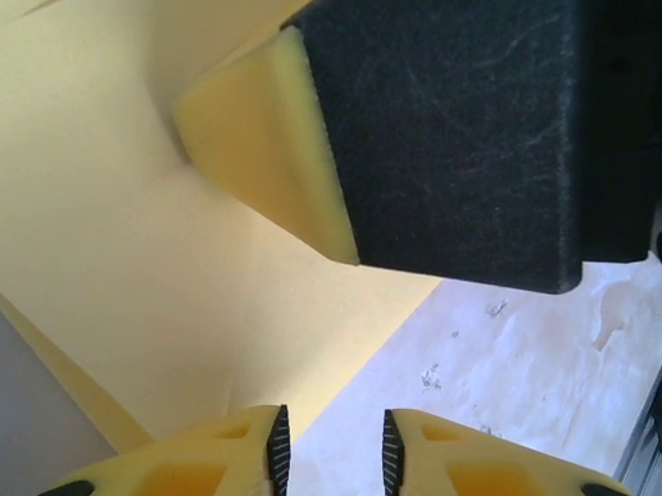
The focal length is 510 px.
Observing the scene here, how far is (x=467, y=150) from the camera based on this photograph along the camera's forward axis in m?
0.062

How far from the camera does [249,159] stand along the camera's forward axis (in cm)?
7.7

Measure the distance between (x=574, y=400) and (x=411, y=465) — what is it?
17.3 centimetres

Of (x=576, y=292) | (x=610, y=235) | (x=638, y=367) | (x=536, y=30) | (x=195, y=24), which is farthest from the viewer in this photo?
(x=638, y=367)

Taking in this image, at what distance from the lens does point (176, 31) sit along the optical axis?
94 millimetres

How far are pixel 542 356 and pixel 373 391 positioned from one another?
9.2cm

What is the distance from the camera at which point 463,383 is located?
16.0 cm

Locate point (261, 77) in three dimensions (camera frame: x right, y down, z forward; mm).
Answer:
(-9, -22, 64)

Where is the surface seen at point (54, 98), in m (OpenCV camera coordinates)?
(-0.045, -0.024, 0.081)

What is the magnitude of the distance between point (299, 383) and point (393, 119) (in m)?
0.074

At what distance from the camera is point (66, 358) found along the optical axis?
8.4 centimetres

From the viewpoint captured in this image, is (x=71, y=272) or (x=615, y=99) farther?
(x=71, y=272)

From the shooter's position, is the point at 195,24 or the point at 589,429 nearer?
the point at 195,24

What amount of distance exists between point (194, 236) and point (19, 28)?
44 mm

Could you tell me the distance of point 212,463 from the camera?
0.071 m

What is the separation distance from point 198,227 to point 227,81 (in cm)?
3.7

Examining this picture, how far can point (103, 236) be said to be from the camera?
8.7 cm

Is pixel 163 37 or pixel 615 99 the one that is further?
pixel 163 37

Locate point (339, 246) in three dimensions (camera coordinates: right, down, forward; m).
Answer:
(0.001, 0.000, 0.075)

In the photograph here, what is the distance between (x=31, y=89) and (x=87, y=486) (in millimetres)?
60

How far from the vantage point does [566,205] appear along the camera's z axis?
65 mm

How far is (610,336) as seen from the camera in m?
0.236

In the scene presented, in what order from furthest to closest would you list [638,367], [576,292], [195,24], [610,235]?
[638,367]
[576,292]
[195,24]
[610,235]
